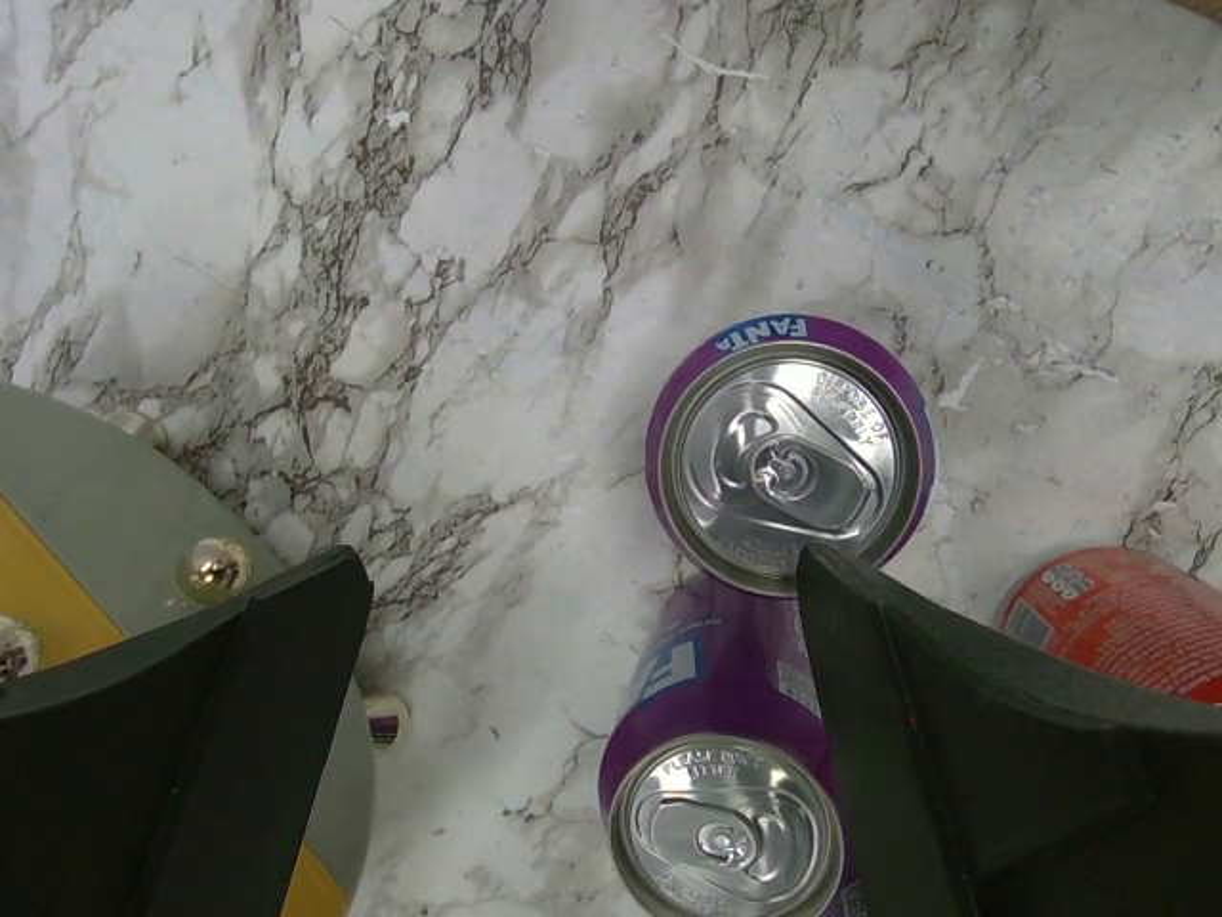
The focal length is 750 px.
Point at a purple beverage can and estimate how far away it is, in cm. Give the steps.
Position in the image: (791, 434)
Endpoints: (654, 501), (922, 401)
Size in pixels = √((922 - 654)² + (501 - 401)²) = 286 px
Real size ≈ 6.0 cm
Distance = focal length · real size / size in pixels = 750 · 6.0 / 286 = 15.7 cm
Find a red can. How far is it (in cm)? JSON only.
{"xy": [1117, 612], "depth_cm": 20.1}
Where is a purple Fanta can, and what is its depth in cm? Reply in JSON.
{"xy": [715, 774], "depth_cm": 17.0}
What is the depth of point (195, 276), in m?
0.301
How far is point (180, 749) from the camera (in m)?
0.088
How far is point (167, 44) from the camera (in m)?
0.289
